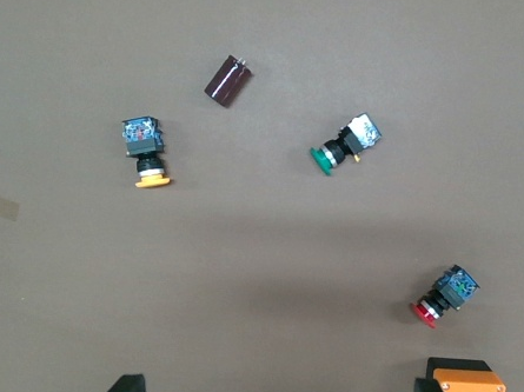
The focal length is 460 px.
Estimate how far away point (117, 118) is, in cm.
54.0
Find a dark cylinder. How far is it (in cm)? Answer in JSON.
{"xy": [233, 73], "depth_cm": 50.6}
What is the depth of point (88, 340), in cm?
58.6
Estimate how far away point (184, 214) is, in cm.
55.9
